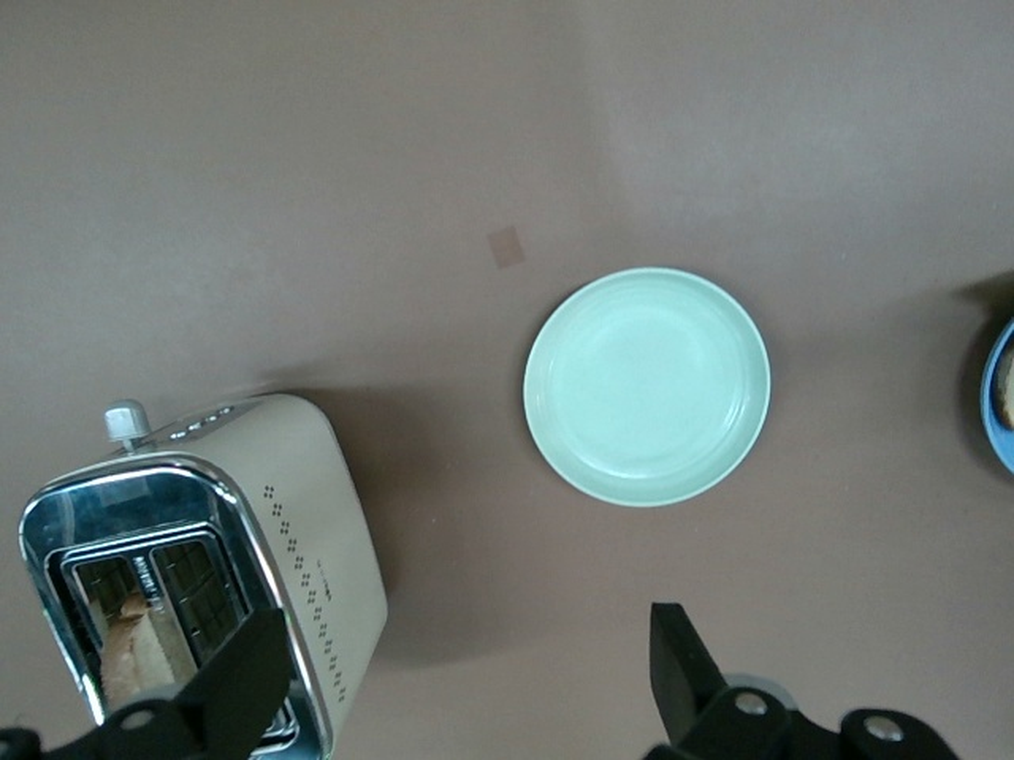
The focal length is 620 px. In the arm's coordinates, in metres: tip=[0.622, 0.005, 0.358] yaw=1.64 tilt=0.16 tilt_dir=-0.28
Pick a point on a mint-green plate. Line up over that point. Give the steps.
Mint-green plate: at (650, 371)
Going straight down, the gripper lands at: (522, 356)
Error right in the picture ≈ 0.106 m
Error up in the picture ≈ -0.012 m
Picture right, in the arm's axes = (cos(yaw), sin(yaw)) = (cos(1.64), sin(1.64)) = (-0.069, 0.998)
Picture up, in the arm's axes = (-sin(yaw), cos(yaw)) = (-0.998, -0.069)
Move = error right × picture right + error up × picture up = 0.106 × (-0.069, 0.998) + (-0.012) × (-0.998, -0.069) = (0.005, 0.107) m
New position = tip + move = (0.622, 0.005) + (0.005, 0.107) = (0.627, 0.112) m
Distance to move = √(0.005² + 0.107²) = 0.107 m
Lined up before moving (within 0.02 m)? 0.107 ≥ 0.02, so no
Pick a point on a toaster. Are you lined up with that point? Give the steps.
Toaster: at (224, 515)
Going straight down, the gripper lands at: (522, 356)
Error right in the picture ≈ -0.172 m
Error up in the picture ≈ -0.058 m
Picture right, in the arm's axes = (cos(yaw), sin(yaw)) = (cos(1.64), sin(1.64)) = (-0.069, 0.998)
Picture up, in the arm's axes = (-sin(yaw), cos(yaw)) = (-0.998, -0.069)
Move = error right × picture right + error up × picture up = -0.172 × (-0.069, 0.998) + (-0.058) × (-0.998, -0.069) = (0.070, -0.168) m
New position = tip + move = (0.622, 0.005) + (0.070, -0.168) = (0.692, -0.163) m
Distance to move = √(0.070² + (-0.168)²) = 0.182 m
Lined up (within 0.02 m)? 0.182 ≥ 0.02, so no
